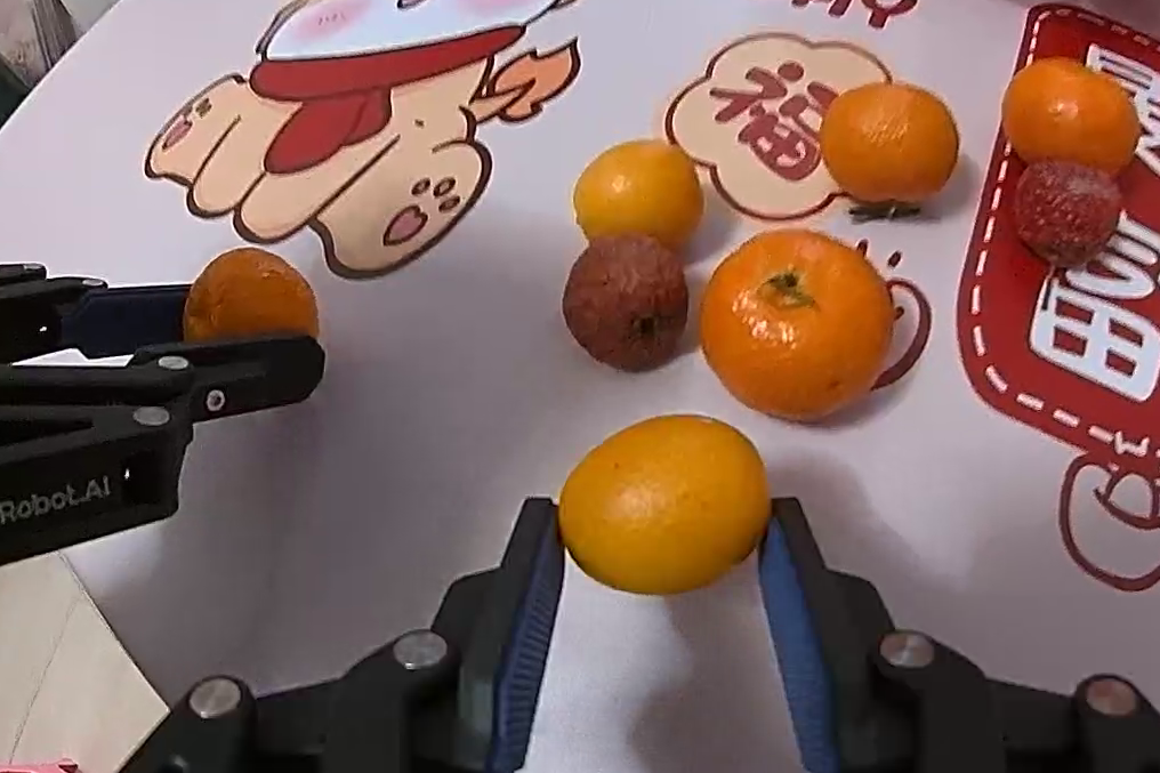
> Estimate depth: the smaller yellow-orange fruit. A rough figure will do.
~0.10 meters
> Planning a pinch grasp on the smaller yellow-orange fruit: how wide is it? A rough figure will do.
~0.03 meters
